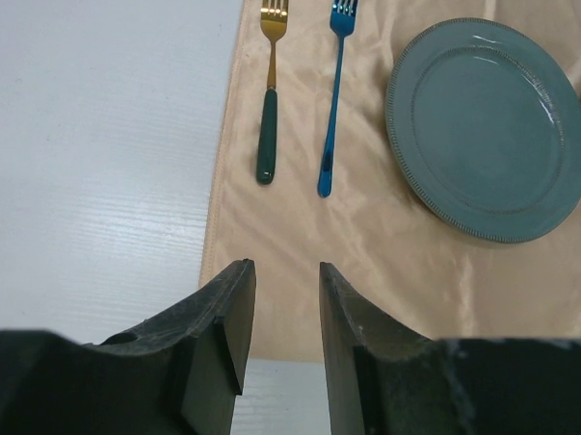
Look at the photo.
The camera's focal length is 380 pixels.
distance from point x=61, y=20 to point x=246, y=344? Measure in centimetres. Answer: 31.5 centimetres.
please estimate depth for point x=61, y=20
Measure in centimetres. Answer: 30.3 centimetres.
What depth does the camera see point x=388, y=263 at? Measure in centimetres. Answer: 31.9 centimetres.
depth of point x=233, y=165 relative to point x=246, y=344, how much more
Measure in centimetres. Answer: 18.2 centimetres.
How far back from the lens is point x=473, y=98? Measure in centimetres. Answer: 36.1 centimetres.
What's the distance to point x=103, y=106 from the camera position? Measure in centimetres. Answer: 29.6 centimetres.
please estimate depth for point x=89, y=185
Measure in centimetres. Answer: 28.3 centimetres.
